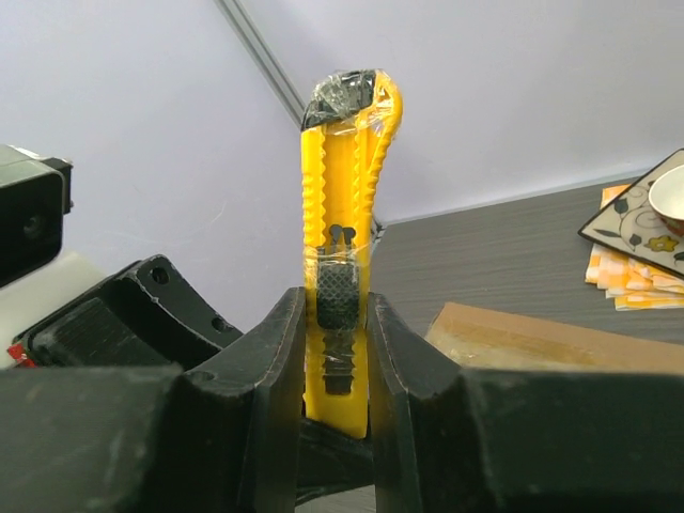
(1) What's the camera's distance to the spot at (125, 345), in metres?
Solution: That's 0.145 metres.
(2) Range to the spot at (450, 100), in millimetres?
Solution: I'd estimate 753 millimetres.
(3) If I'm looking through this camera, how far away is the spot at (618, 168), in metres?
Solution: 0.708 metres.
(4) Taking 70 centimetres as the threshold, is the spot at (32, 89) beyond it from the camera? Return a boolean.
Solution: False
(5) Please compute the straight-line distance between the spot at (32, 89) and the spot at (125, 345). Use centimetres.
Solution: Around 54.9 centimetres.
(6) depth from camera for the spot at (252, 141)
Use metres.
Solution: Its depth is about 0.791 metres.
